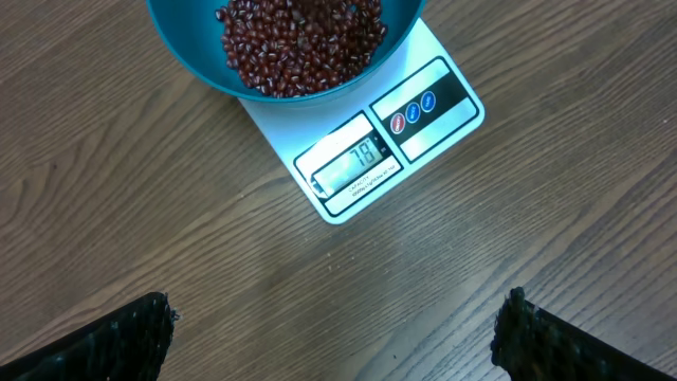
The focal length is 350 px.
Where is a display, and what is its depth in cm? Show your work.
Pixel: (363, 157)
Opposite edges: (320, 185), (376, 147)
Size in pixels = √((376 - 320)² + (185 - 147)²) = 68 px
Real size ≈ 5.2 cm
Distance = focal length × real size / size in pixels = 350 × 5.2 / 68 = 26.8 cm
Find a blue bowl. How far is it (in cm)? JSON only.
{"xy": [188, 26], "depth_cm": 22.6}
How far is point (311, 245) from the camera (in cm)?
28.3
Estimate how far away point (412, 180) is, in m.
0.281
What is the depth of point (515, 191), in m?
0.275
